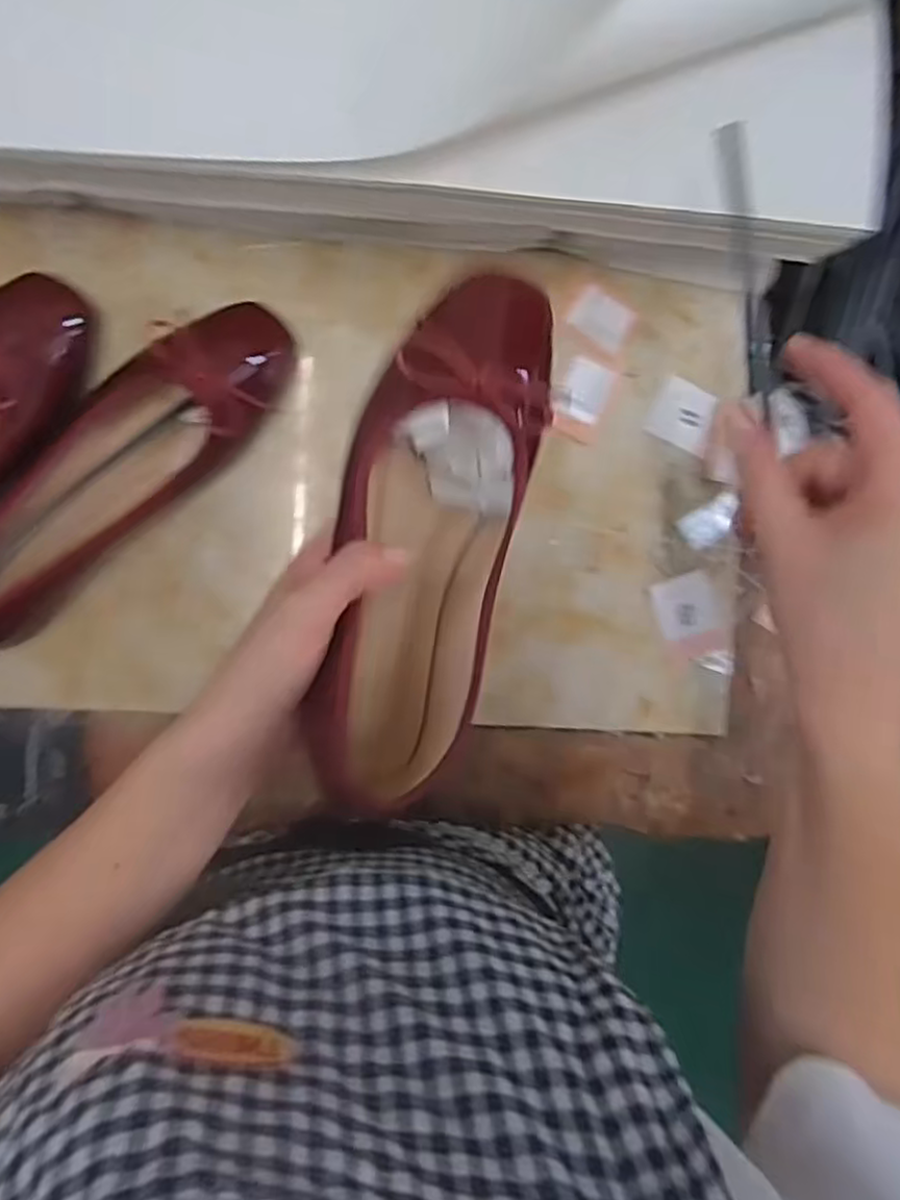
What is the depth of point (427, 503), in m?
0.290
